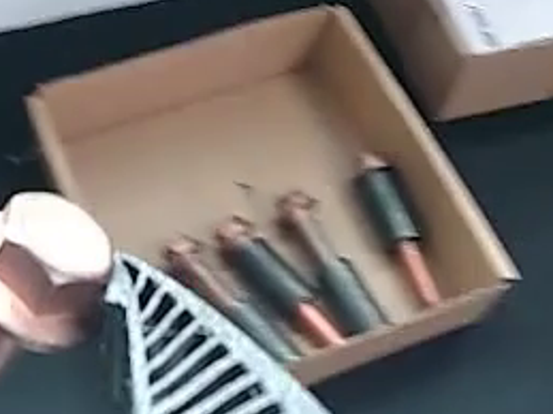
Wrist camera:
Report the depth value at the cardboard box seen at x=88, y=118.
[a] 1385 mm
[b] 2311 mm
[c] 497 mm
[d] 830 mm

c

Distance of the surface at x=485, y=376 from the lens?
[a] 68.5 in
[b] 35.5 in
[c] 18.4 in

c

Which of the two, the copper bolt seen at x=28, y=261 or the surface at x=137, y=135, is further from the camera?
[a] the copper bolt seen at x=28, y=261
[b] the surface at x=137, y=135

b

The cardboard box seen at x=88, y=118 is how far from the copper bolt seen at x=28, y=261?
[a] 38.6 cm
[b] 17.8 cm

a

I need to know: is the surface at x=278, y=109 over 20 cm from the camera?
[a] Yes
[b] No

a

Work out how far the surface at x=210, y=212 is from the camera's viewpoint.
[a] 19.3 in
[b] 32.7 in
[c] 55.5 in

a

